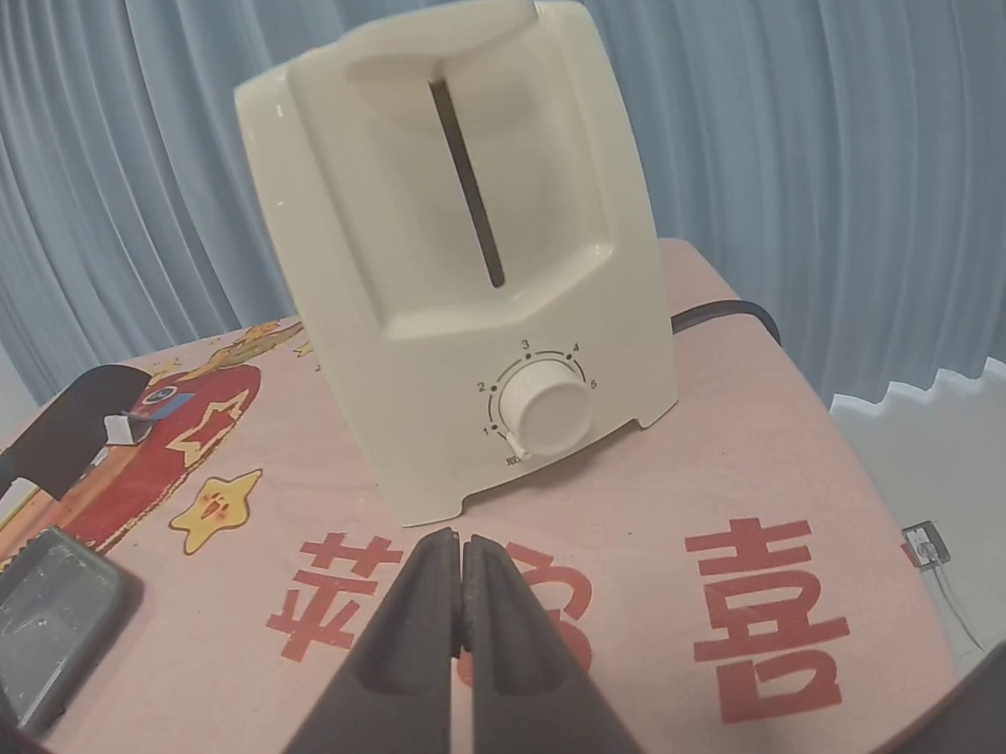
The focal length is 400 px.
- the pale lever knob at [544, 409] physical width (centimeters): 2.8
